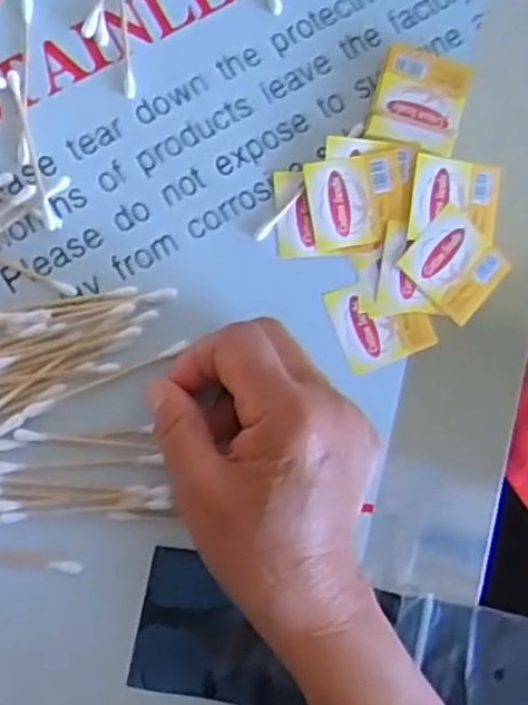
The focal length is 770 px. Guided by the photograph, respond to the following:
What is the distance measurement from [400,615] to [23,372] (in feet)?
0.640

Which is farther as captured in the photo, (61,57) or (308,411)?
(61,57)

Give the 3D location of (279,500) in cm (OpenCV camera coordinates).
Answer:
(0.5, 5.3, 27.3)

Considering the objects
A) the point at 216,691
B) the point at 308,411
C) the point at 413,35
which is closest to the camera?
the point at 308,411

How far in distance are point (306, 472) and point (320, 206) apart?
0.131 m

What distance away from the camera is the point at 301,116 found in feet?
1.156

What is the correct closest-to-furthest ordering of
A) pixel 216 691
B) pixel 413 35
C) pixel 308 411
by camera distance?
1. pixel 308 411
2. pixel 216 691
3. pixel 413 35

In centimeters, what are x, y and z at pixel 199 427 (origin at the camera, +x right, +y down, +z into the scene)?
(-2.5, 2.9, 29.7)

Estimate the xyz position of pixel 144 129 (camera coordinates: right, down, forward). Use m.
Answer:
(-0.053, -0.099, 0.340)

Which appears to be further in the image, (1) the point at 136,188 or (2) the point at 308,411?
(1) the point at 136,188

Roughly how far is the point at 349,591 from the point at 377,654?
24mm

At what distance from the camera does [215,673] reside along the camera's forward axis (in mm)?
328

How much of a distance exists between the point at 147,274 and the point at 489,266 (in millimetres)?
157

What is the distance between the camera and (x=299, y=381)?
0.935ft

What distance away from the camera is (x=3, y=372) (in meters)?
0.318

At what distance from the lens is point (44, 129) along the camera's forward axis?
33.3cm

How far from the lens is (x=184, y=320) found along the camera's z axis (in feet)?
1.108

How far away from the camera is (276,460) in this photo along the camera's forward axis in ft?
0.893

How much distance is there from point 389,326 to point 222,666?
16.6 centimetres

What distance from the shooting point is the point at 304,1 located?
1.168ft

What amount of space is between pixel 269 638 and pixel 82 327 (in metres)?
0.146

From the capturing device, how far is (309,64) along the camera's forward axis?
1.163 ft

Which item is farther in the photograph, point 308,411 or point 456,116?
point 456,116
